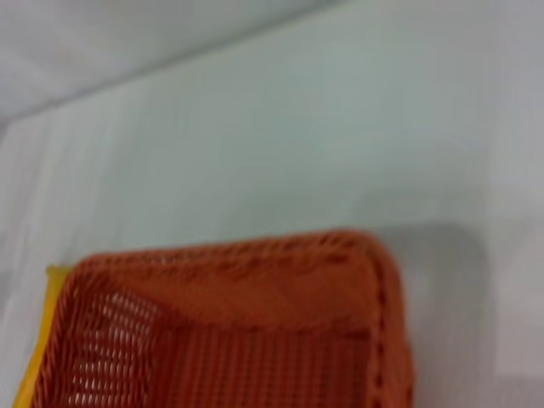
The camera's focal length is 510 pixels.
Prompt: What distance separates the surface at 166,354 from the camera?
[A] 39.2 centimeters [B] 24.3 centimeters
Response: [A]

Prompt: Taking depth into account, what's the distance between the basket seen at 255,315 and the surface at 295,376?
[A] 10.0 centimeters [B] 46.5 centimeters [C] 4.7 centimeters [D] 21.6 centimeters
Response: [C]

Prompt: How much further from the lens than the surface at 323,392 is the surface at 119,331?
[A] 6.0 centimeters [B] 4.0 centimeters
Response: [A]

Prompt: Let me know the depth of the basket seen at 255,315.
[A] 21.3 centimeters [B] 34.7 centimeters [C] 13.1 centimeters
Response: [B]

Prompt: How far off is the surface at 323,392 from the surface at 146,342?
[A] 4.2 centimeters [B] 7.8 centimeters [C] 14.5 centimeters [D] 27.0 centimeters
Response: [C]

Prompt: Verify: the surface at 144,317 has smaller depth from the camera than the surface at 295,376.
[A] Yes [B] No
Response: [B]

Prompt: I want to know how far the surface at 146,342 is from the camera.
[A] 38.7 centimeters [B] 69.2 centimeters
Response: [A]

